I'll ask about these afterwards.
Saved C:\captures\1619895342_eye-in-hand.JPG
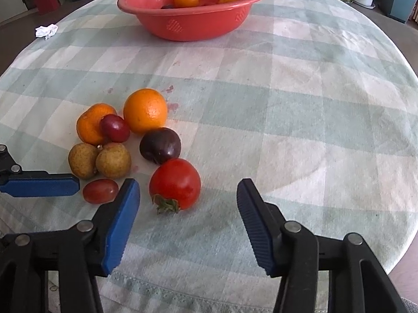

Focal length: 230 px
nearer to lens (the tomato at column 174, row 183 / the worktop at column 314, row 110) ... The tomato.
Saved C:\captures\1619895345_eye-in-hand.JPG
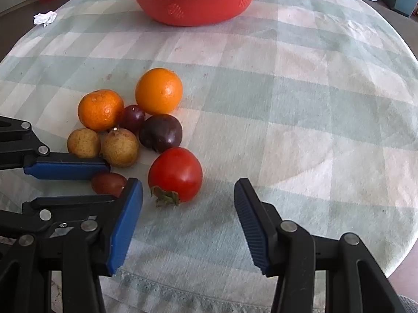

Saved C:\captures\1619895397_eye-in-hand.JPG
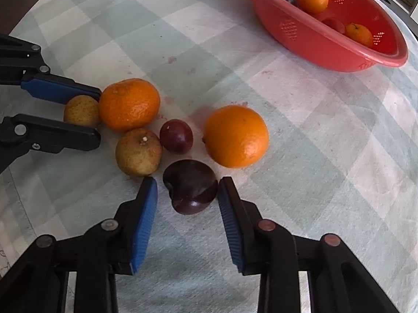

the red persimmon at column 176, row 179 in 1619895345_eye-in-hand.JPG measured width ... 3.2 cm.
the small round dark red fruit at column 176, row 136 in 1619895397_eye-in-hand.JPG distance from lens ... 12.6 cm.
